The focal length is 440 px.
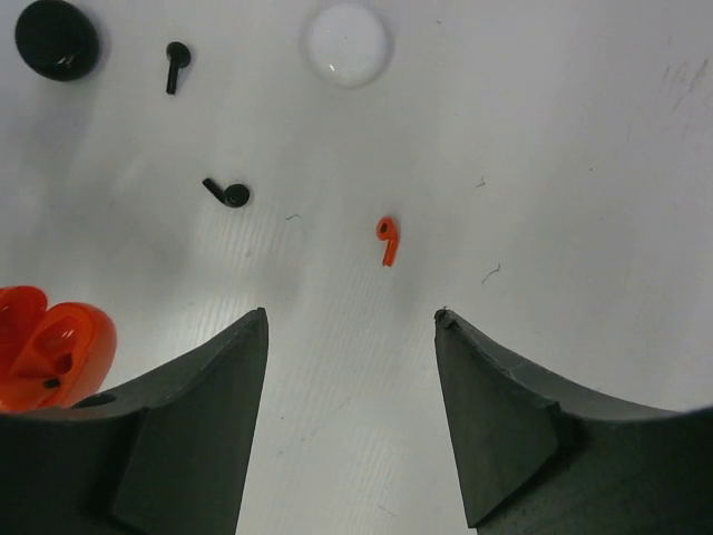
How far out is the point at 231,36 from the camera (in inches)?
11.17

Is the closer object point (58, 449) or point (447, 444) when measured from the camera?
point (58, 449)

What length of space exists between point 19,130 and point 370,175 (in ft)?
0.788

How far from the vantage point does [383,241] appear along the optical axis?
0.942 ft

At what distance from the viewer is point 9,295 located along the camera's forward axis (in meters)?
0.136

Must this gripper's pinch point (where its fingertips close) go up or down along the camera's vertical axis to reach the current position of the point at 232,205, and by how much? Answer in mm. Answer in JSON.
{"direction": "up", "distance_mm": 58}

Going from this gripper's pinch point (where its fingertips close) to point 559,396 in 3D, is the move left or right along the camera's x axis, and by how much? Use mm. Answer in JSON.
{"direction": "right", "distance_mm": 38}

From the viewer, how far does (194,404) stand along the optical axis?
81 mm

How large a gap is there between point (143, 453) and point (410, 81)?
27.2cm

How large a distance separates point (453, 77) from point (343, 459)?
265 mm

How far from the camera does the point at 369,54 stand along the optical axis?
0.267 m

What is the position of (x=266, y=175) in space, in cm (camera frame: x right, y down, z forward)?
(-5.9, -6.2, 28.8)

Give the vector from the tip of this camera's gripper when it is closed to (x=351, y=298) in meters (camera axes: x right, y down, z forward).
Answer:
(-0.001, 0.003, 0.140)

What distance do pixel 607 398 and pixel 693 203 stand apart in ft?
0.896

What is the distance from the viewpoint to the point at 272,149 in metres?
0.287

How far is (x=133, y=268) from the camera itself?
11.59 inches

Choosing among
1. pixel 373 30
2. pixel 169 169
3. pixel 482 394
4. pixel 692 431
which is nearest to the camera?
pixel 692 431

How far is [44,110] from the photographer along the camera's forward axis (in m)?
0.291

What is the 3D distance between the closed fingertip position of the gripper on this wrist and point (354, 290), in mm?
140

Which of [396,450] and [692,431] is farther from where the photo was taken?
[396,450]

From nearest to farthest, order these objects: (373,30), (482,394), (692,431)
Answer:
(692,431) → (482,394) → (373,30)

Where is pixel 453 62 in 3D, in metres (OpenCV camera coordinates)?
(0.063, -0.133, 0.279)

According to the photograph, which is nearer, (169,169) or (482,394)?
(482,394)

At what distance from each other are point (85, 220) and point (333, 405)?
0.692 ft

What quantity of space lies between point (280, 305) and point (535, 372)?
0.722 feet

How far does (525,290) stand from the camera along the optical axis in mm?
285

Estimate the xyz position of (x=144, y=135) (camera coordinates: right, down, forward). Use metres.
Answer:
(-0.142, -0.089, 0.289)
